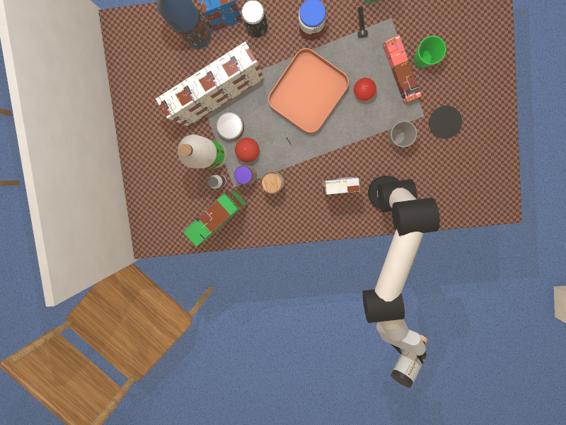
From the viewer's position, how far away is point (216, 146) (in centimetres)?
113.5

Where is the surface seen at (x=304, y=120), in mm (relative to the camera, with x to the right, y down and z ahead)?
(68, -292, 1245)

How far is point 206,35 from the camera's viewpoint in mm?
1186

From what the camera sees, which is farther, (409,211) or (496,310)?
(496,310)

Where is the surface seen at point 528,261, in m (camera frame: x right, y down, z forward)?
(1.313, 0.263, 2.107)

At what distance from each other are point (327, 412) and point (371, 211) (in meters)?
1.51

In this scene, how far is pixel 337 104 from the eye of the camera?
4.063 feet

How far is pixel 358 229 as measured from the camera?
1.28 meters

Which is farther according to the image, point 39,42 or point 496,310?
point 496,310

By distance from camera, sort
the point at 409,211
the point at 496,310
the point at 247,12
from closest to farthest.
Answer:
the point at 409,211
the point at 247,12
the point at 496,310

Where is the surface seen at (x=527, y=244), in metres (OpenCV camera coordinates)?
(1.303, 0.168, 2.097)

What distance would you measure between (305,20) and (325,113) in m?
0.27

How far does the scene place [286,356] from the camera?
7.309 feet

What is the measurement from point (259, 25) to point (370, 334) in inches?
67.22

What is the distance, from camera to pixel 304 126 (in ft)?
4.09

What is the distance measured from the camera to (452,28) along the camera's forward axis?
1199 millimetres

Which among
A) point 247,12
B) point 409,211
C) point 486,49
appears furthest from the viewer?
point 486,49

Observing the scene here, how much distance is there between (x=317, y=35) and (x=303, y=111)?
0.737 feet

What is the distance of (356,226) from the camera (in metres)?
1.28

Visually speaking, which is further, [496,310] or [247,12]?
[496,310]

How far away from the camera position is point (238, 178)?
1.18 m

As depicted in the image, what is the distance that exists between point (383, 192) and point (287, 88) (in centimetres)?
45.6

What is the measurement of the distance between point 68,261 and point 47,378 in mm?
798
